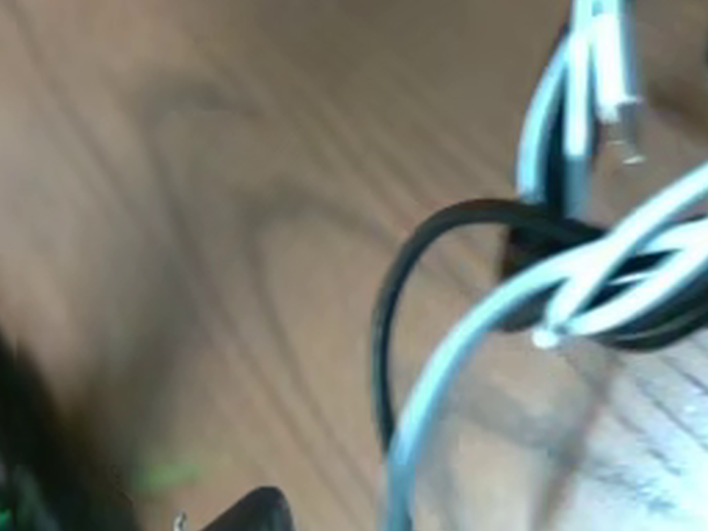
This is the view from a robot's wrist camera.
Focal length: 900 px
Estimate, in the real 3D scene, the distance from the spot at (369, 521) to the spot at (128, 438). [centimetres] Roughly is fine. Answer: 15 cm
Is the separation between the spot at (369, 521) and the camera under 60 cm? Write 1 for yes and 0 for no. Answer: 1
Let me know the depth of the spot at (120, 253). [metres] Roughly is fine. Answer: 0.42 m
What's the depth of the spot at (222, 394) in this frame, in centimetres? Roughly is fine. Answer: 36 cm
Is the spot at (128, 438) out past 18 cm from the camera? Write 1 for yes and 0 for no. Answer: 1
